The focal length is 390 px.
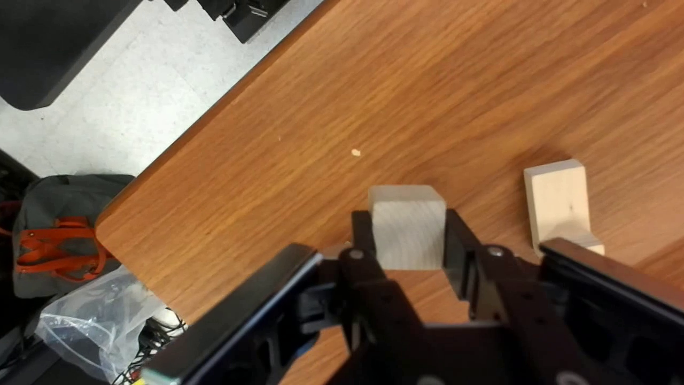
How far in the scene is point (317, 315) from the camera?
119mm

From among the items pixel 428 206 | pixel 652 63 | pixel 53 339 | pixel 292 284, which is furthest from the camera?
pixel 53 339

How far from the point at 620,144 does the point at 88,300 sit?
95.4 centimetres

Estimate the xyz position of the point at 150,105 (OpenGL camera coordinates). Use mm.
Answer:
(-491, 226, -1006)

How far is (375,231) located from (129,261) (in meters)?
0.205

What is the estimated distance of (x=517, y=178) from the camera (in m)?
0.237

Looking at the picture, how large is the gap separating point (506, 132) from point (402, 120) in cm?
6.1

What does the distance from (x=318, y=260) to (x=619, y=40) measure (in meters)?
0.203

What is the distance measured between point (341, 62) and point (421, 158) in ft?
0.241

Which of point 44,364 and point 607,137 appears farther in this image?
point 44,364

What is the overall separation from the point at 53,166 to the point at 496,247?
4.260ft

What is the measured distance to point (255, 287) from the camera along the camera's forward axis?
0.352 ft

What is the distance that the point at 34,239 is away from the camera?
878mm

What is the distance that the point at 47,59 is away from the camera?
27.1cm

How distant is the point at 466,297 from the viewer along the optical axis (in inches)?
5.50

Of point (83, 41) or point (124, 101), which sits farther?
point (124, 101)

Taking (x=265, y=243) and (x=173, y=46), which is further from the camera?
(x=173, y=46)

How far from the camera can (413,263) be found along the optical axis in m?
0.161

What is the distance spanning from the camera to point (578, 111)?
22.1cm

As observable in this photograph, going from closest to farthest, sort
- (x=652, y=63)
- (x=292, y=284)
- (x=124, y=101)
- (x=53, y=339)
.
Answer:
(x=292, y=284) < (x=652, y=63) < (x=53, y=339) < (x=124, y=101)

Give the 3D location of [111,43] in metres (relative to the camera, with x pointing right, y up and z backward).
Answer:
(-0.563, 0.367, -0.956)

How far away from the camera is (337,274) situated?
0.405 feet

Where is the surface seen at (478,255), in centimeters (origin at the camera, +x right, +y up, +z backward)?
(4.4, -2.0, -12.8)
